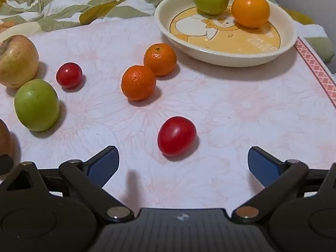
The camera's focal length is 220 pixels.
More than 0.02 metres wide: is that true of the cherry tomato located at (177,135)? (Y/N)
Y

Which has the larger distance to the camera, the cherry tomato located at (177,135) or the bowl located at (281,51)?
the bowl

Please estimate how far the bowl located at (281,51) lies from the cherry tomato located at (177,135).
around 15.3 centimetres

